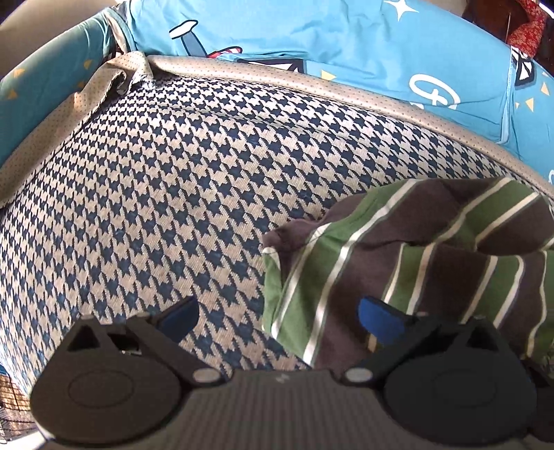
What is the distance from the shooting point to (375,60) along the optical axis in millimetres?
271

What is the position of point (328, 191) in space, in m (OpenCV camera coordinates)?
(0.042, -0.044, 0.235)

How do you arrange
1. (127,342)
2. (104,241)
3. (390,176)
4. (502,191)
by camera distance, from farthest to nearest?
(390,176)
(104,241)
(502,191)
(127,342)

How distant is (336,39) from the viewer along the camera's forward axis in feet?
0.878

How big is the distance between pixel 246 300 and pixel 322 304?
0.058 metres

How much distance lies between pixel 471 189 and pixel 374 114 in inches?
6.61

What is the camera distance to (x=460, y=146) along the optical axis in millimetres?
267

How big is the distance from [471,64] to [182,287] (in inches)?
17.20

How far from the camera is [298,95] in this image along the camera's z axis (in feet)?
0.988

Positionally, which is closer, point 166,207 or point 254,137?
point 166,207

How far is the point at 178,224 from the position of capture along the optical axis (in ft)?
0.711

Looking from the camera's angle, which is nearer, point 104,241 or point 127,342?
point 127,342

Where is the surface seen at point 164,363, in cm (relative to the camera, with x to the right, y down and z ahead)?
(-3.3, 3.5, 6.1)

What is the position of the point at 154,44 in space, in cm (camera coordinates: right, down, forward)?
(-23.2, -35.3, 32.2)

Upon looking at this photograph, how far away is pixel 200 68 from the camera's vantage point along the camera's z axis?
12.27 inches

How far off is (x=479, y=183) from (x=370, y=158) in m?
0.117

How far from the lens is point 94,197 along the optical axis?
0.731ft

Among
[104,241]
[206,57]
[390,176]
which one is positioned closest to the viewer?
[104,241]

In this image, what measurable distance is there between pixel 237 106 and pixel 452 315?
31.5 centimetres

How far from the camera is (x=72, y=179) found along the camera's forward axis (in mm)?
231

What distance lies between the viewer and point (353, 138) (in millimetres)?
267

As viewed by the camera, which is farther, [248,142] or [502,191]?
[248,142]

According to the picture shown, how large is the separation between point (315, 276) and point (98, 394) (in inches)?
6.18
